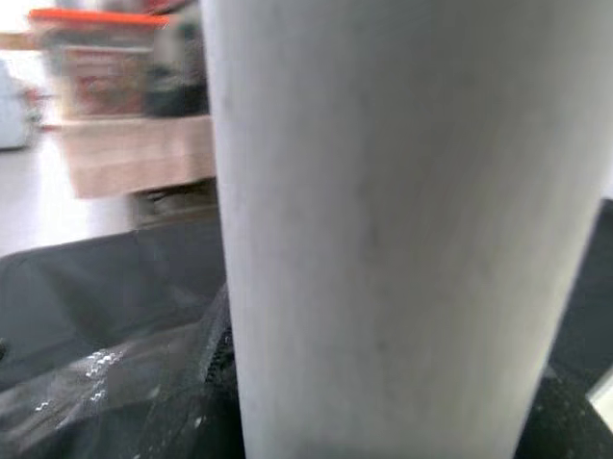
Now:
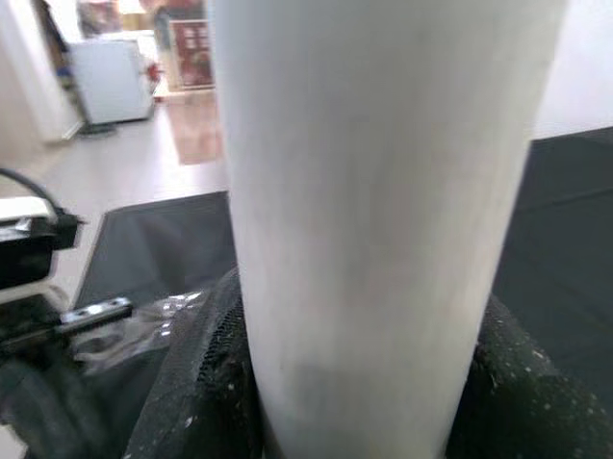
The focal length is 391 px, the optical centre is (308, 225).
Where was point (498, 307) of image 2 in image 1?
on the gripper
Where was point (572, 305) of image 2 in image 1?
hidden
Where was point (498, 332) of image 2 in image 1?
on the gripper
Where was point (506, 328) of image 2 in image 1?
on the gripper
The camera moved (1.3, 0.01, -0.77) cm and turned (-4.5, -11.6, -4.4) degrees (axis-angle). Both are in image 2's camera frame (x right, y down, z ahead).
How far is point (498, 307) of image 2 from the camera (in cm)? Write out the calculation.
Same point in image 1: it moves with the camera, so can't triangulate
Depth by eye ≈ 6.8 cm
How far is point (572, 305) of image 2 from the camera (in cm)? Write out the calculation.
Same point in image 1: hidden, so can't triangulate
Depth by eye ≈ 35.6 cm
